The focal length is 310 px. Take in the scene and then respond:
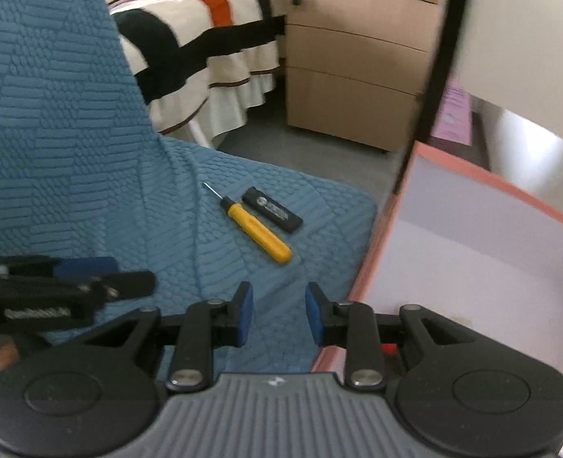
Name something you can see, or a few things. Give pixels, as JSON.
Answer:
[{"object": "pink box", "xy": [479, 217]}]

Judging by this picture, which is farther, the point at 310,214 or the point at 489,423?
the point at 310,214

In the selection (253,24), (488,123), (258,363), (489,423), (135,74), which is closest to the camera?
(489,423)

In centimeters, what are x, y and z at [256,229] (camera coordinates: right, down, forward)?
(-2.8, 0.0, 33.9)

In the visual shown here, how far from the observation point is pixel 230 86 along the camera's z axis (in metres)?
0.696

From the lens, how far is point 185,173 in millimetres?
411

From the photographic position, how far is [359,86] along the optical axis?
83.6 centimetres

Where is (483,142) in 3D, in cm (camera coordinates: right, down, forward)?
(83.8, -35.1, 103.0)

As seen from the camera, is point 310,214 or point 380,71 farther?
point 380,71

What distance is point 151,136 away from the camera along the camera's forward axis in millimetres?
430

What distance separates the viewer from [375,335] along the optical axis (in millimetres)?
76

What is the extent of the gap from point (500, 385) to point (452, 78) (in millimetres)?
277

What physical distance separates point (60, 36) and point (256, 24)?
2.017 feet

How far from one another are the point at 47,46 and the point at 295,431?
430 millimetres

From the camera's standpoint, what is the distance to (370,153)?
1.063 meters

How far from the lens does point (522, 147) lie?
0.672 m

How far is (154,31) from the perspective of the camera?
0.428m

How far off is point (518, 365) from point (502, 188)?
292mm
